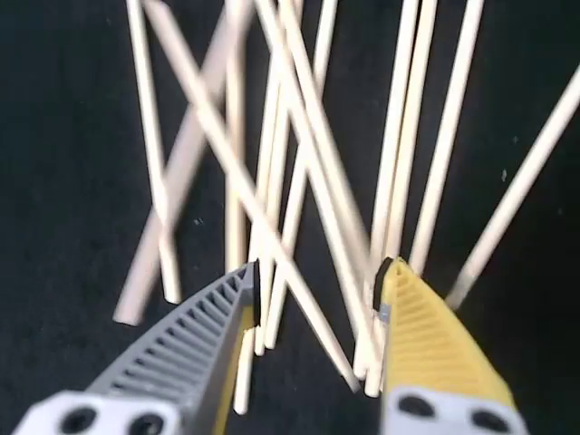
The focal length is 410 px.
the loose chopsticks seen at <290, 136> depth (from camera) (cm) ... 17.0
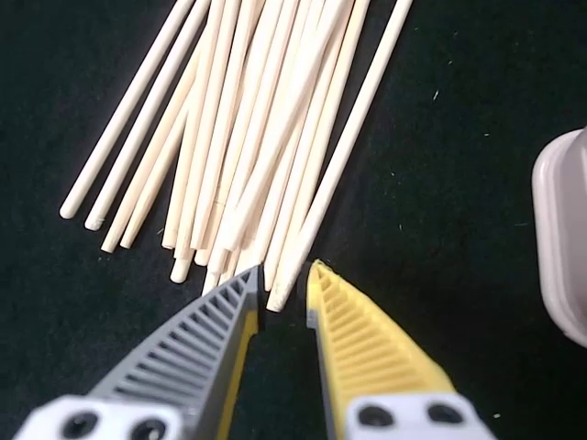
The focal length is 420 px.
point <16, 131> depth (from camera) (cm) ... 18.0
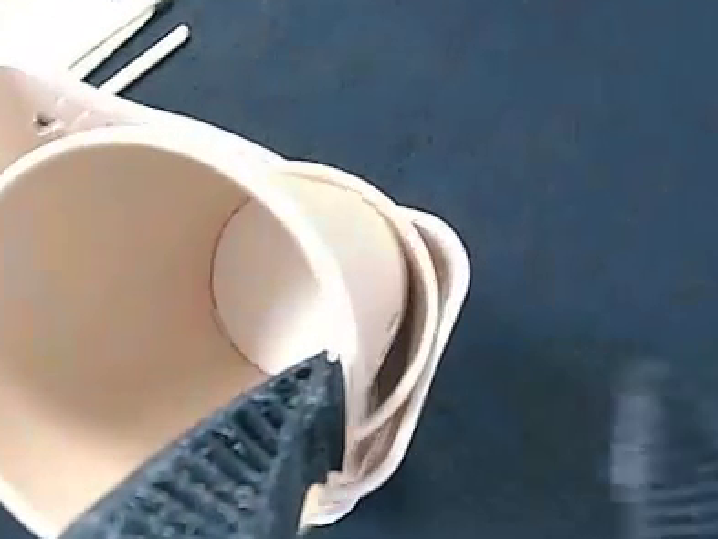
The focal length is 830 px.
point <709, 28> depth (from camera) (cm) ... 45.4
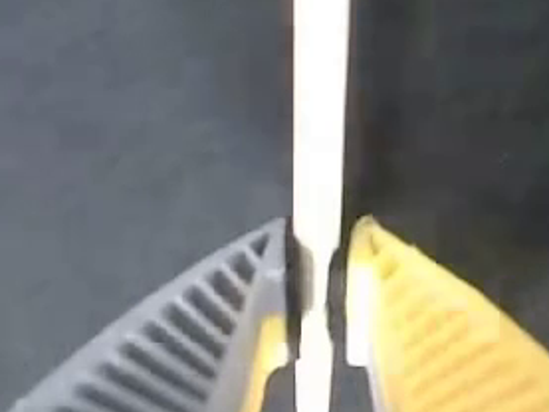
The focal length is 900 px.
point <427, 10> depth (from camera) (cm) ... 10.3
